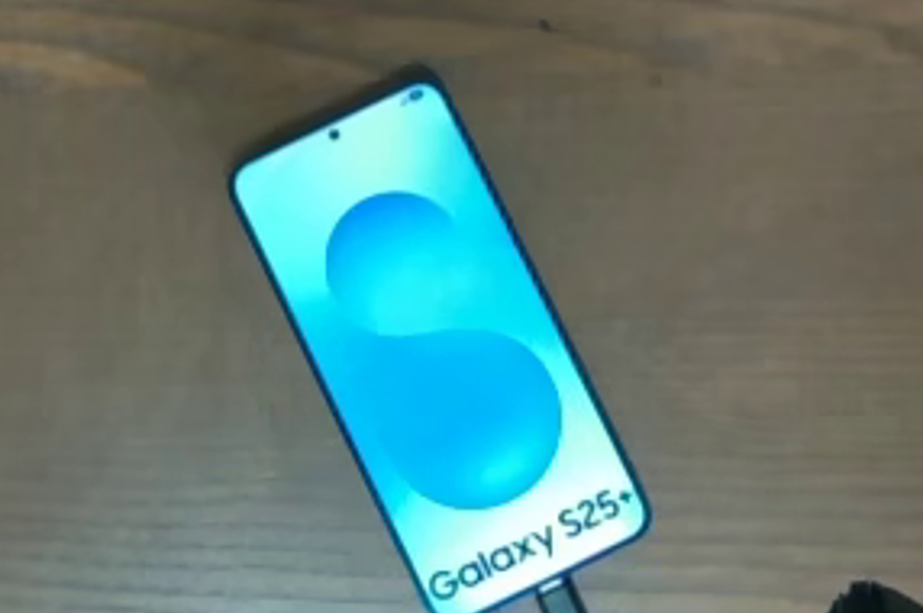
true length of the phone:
15.8 centimeters
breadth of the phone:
7.3 centimeters
